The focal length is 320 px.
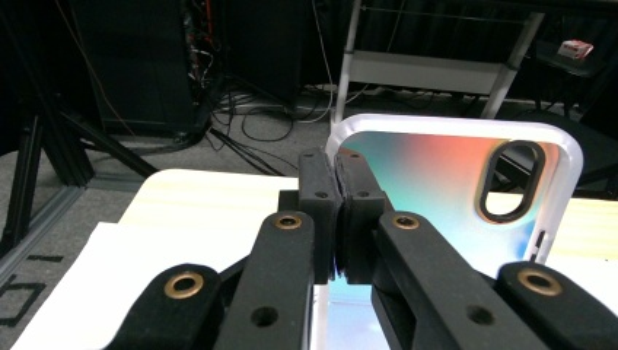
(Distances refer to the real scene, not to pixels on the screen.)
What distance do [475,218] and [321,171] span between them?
0.105 metres

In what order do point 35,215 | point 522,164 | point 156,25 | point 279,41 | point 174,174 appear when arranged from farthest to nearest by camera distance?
point 279,41
point 156,25
point 35,215
point 522,164
point 174,174

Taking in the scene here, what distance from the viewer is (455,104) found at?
1.886m

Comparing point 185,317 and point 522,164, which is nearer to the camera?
point 185,317

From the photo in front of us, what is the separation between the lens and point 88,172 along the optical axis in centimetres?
115.2

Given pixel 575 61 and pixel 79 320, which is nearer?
pixel 79 320

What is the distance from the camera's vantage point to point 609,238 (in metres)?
0.289

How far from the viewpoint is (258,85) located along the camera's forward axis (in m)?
1.591

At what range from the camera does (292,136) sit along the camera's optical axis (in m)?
1.504

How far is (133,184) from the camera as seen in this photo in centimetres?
117.0

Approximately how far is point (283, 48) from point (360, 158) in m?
1.377

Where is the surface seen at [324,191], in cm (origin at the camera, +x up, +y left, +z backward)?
(-0.5, -0.5, -8.7)

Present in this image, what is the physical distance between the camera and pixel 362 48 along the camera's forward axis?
1616 millimetres

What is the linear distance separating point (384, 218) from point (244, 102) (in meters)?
1.739

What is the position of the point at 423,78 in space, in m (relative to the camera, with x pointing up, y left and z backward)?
(0.450, -0.536, -1.463)

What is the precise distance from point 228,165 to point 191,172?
1.010 m

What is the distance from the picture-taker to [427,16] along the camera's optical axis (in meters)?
1.513
